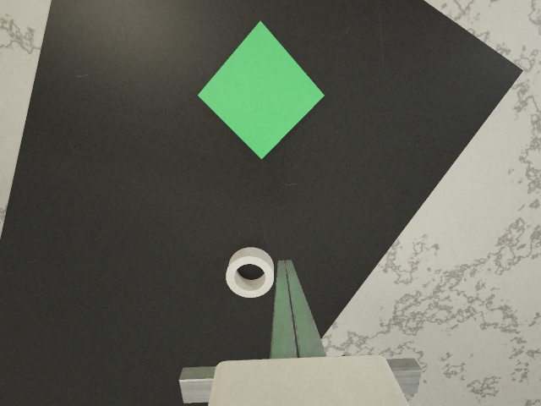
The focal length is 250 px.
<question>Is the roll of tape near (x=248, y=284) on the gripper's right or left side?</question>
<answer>Left</answer>
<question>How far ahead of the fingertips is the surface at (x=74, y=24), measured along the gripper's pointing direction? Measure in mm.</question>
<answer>Approximately 82 mm</answer>
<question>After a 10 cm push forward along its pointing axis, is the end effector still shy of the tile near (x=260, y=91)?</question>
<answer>Nope</answer>
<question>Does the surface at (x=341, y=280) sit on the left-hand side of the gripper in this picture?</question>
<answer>Nope</answer>
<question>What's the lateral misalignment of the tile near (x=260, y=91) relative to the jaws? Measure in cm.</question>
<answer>Left 1.7 cm</answer>
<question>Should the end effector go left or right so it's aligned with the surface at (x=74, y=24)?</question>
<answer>Left</answer>
